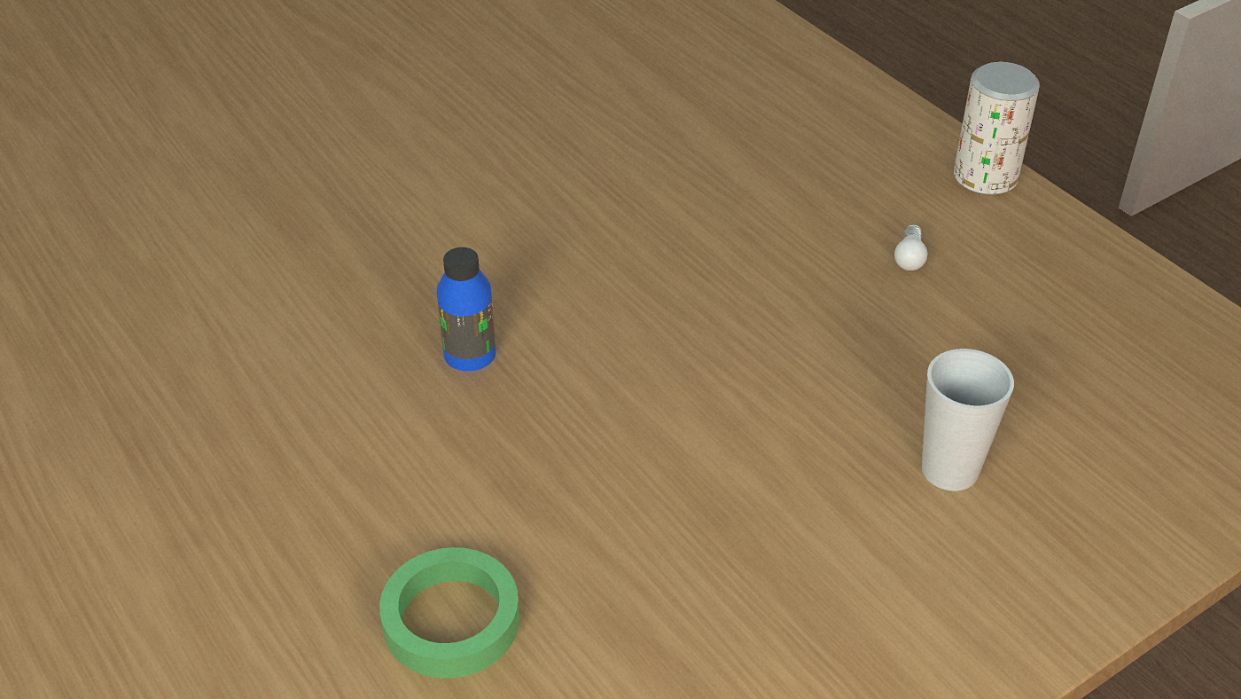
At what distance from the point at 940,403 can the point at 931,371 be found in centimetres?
3.0

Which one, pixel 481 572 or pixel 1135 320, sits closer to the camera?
pixel 481 572

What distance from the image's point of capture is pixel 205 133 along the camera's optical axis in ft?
5.265

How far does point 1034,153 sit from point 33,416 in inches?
81.68

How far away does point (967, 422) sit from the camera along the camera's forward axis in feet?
3.824

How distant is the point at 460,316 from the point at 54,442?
1.187 feet

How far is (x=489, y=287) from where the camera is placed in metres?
1.299

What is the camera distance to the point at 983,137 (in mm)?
1477

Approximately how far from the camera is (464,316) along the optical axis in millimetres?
1291

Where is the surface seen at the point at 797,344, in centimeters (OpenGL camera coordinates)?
(16.2, 0.4, -136.2)

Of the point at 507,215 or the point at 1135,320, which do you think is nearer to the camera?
the point at 1135,320

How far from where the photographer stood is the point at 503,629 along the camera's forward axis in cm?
110.2

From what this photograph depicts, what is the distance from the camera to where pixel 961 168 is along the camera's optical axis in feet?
4.991

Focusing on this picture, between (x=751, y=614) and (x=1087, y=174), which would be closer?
(x=751, y=614)

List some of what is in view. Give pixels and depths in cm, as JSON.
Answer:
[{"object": "can", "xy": [995, 128], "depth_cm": 146.4}]

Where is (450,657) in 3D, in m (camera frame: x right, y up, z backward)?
(-0.123, -0.224, -1.084)

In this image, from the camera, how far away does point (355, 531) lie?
3.941ft

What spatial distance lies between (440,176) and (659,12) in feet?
1.316
